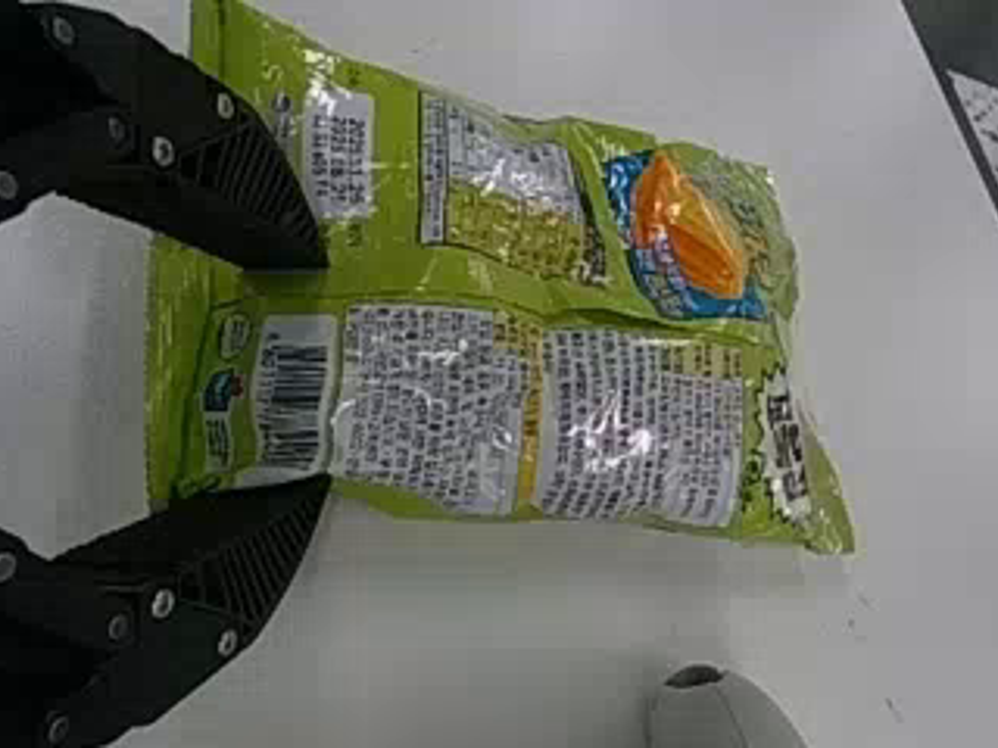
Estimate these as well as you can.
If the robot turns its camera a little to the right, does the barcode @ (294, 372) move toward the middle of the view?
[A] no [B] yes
[A] no

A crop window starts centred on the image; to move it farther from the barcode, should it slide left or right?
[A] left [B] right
[B] right

